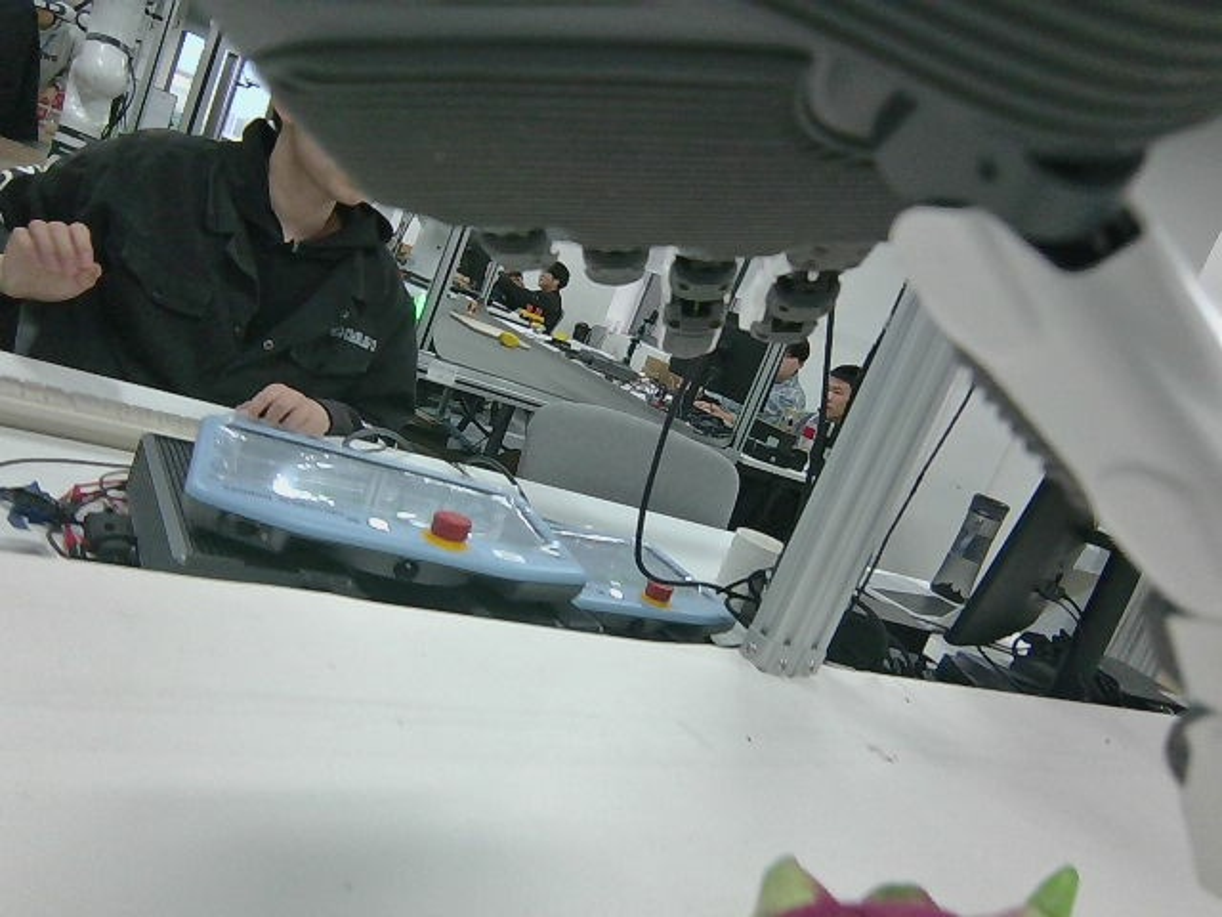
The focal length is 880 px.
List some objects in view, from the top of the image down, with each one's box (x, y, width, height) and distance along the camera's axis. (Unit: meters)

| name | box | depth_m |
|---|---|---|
| gray chair | [517, 403, 222, 124] | 1.515 |
| black computer monitor | [945, 480, 195, 219] | 1.022 |

